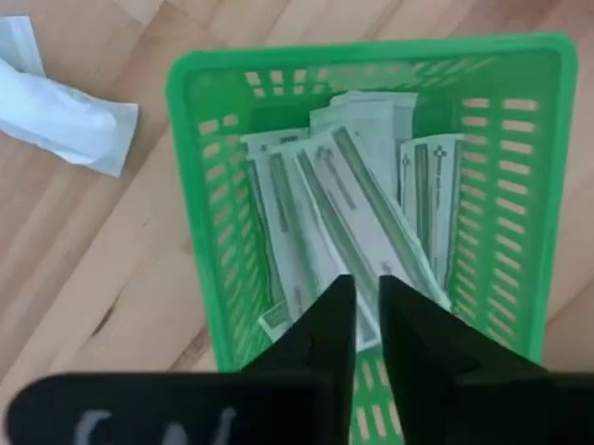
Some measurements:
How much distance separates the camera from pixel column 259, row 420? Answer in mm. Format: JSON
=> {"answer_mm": 36}
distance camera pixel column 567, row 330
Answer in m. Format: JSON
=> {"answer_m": 0.202}
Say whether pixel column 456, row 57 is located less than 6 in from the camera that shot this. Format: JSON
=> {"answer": true}
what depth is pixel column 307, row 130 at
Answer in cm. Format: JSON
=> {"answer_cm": 15.8}
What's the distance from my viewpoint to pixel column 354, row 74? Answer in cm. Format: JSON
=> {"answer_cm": 12.2}
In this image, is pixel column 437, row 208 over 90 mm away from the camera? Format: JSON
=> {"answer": true}
